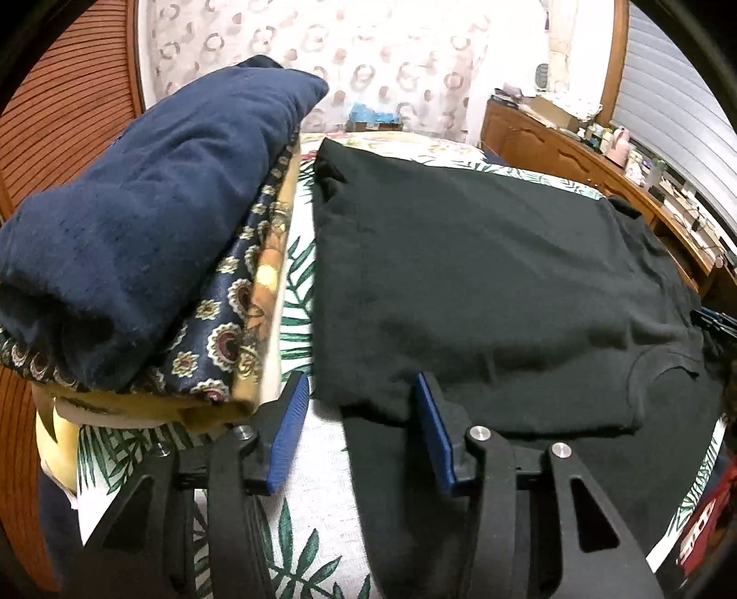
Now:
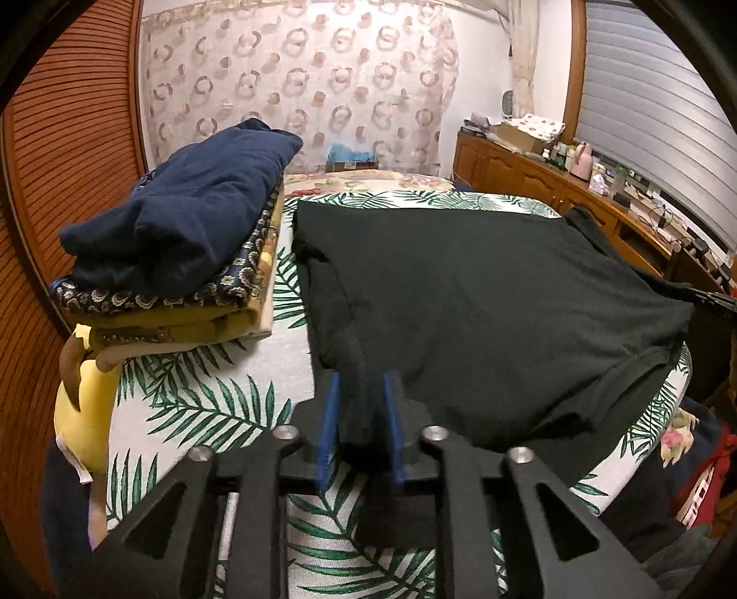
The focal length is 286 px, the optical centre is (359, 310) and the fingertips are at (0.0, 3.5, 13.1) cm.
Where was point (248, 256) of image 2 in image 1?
[229, 294]
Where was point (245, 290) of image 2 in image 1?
[222, 380]
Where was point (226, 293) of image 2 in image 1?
[186, 392]
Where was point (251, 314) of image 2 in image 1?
[242, 405]
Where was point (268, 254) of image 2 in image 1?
[271, 267]
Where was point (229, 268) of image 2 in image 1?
[187, 330]
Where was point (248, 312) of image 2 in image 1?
[236, 403]
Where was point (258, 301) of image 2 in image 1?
[253, 375]
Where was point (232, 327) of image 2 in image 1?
[210, 420]
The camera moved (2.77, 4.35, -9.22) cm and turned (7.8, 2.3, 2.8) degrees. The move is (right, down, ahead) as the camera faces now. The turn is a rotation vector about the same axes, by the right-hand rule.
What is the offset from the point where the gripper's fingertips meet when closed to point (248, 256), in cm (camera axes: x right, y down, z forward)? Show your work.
Same point in image 1: (229, 294)
Lens distortion: small
Without the rotation = (229, 294) rotated by (-7.8, -2.3, -2.8) degrees = (215, 340)
Disparity in y = 340 − 256 = 84 px
Pixels from centre = 340 − 310 = 30 px
Depth = (focal length × move down − pixels from centre × move ahead) / disparity = (286 × 4.35 − 30 × (-9.22)) / 84 = (1244.1 − (-276.6)) / 84 = 1520.7 / 84 = 18.1 cm
Right of the camera ≈ -7.5 cm
Down from the camera ≈ -3.7 cm
From the fingertips = (right, down, depth) − fingertips = (-7.5, -3.7, 18.1) − (0.0, 3.5, 13.1) = (-7.5, -7.2, 5.0) cm
Would closing now pinch that exact spot? no
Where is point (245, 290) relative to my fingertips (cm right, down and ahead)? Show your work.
Same point in image 1: (222, 380)
Lens distortion: significant, but it mostly cancels in the depth
Without the rotation = (222, 380) rotated by (-7.8, -2.3, -2.8) degrees = (206, 432)
Disparity in y = 432 − 290 = 142 px
Pixels from centre = 432 − 310 = 122 px
Depth = (focal length × move down − pixels from centre × move ahead) / disparity = (286 × 4.35 − 122 × (-9.22)) / 142 = (1244.1 − (-1124.84)) / 142 = 2368.94 / 142 = 16.7 cm
Right of the camera ≈ -7.1 cm
Down from the camera ≈ -1.3 cm
From the fingertips = (right, down, depth) − fingertips = (-7.1, -1.3, 16.7) − (0.0, 3.5, 13.1) = (-7.1, -4.8, 3.6) cm
Would closing now pinch that exact spot? no
